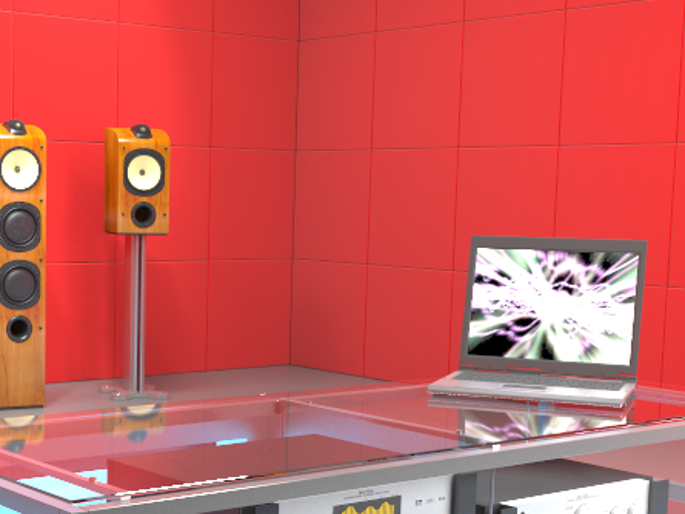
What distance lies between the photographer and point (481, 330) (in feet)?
9.09

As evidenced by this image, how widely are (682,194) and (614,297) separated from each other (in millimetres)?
2340

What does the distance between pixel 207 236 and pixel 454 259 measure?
3.70ft

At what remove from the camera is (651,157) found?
503 cm

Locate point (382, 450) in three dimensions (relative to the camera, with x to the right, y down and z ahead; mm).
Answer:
(57, 276, 1961)

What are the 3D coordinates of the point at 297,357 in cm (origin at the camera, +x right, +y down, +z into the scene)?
(-21, 47, 642)

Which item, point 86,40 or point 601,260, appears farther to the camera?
point 86,40

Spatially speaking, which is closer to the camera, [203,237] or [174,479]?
[174,479]

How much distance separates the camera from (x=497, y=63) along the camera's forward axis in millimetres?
5543

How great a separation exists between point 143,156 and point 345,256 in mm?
1317

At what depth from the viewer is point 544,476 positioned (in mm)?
2416

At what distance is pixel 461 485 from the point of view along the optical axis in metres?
2.07

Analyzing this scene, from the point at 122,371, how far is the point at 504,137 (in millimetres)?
1857

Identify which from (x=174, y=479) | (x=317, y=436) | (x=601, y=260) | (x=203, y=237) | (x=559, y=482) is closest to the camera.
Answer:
(x=174, y=479)

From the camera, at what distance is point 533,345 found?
2.74 metres

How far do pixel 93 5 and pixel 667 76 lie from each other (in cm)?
227

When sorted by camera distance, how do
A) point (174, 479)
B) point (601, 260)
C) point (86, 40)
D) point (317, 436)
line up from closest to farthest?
point (174, 479) → point (317, 436) → point (601, 260) → point (86, 40)

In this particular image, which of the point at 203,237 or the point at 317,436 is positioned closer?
the point at 317,436

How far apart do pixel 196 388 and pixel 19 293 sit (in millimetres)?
1007

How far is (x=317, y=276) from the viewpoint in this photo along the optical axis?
6.31 meters

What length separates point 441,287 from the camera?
576 cm

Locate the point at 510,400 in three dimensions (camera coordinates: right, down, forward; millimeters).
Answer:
(299, 260, 2494)

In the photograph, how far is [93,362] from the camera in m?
5.70
